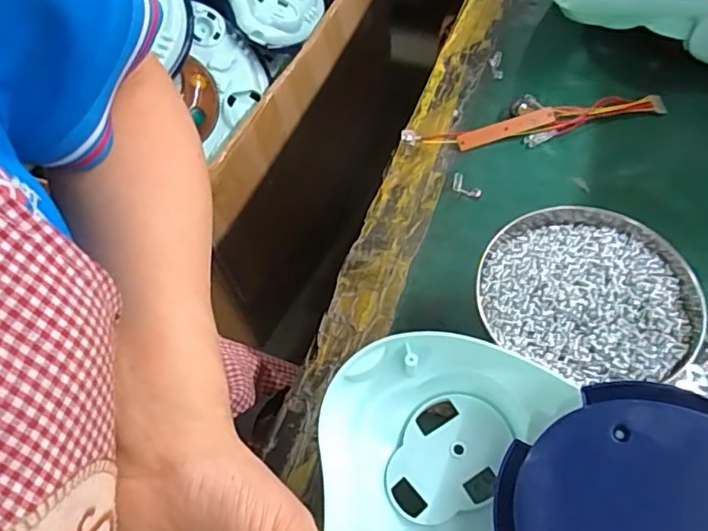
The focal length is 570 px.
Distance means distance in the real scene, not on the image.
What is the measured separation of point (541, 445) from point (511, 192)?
23.6 cm

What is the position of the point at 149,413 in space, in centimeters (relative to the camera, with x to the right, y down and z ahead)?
(-8.2, 6.0, 23.0)

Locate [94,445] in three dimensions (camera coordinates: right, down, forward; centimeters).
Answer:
(-8.9, 6.2, 19.7)

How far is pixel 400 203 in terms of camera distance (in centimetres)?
43.3

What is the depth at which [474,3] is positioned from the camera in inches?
21.81

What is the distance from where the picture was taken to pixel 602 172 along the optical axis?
435 mm

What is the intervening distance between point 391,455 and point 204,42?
738 mm

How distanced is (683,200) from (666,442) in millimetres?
255

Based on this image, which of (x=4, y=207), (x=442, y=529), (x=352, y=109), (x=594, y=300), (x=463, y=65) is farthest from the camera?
(x=352, y=109)

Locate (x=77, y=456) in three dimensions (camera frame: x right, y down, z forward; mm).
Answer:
(-91, 63, 188)

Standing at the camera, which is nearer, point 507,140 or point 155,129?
point 155,129

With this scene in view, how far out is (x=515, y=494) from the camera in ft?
0.767

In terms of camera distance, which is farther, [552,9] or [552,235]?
[552,9]

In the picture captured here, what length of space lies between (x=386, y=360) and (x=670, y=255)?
0.192m

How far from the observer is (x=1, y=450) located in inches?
6.40

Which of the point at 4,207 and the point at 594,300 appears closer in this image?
the point at 4,207

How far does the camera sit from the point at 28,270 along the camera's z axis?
175 millimetres

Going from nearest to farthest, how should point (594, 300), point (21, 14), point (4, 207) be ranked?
point (4, 207)
point (21, 14)
point (594, 300)

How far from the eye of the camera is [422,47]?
62.36 inches

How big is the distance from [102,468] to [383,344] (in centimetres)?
13.0

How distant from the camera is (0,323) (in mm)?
163

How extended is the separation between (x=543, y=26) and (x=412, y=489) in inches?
17.75

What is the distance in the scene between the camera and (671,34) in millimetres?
446
